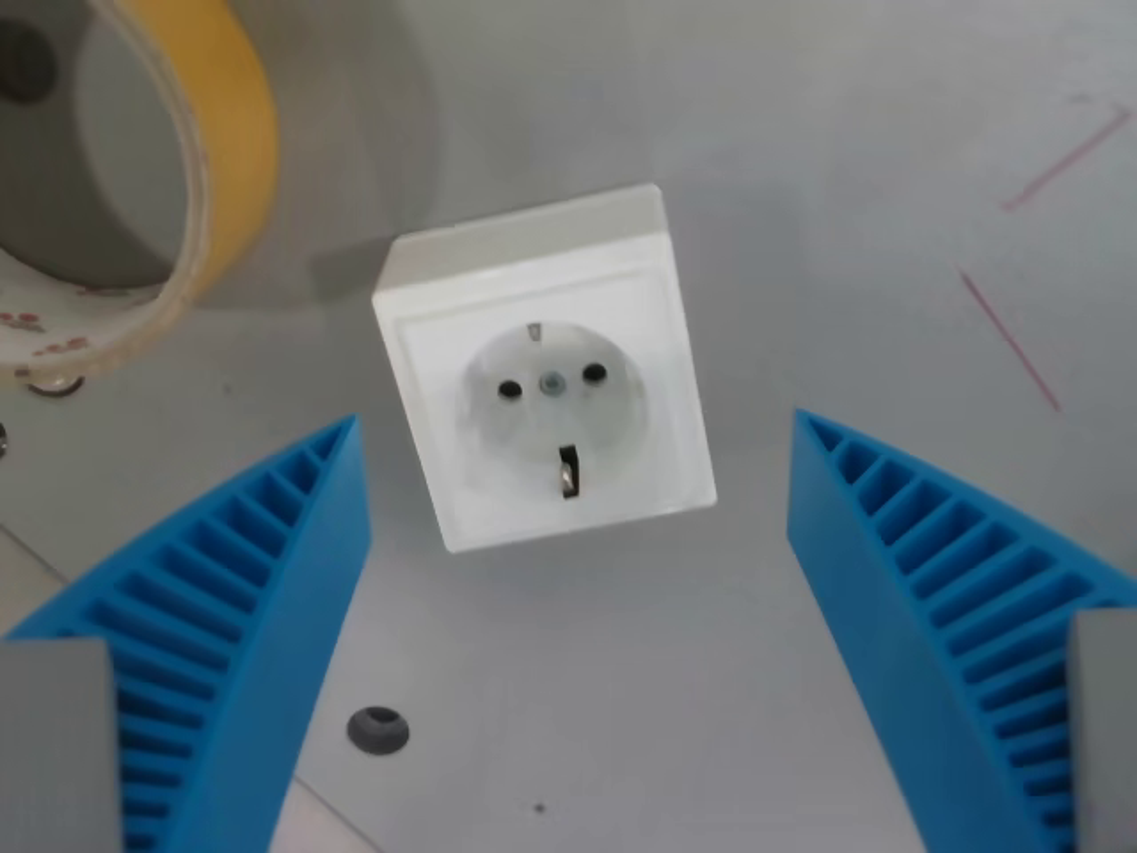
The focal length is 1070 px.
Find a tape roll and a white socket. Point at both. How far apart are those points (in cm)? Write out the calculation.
Tape roll: at (61, 329), depth ≈ 23.0 cm
White socket: at (535, 327), depth ≈ 21.8 cm
Offset in the image plane ≈ 10.1 cm
Depth offset = 23.0 − 21.8 = 1.2 cm
Total distance = √(offset in the image plane² + depth offset²) = √(10.1² + 1.2²) = 10.2 cm
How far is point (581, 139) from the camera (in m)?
0.247
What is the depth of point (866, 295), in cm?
26.2
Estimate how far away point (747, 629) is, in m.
0.300
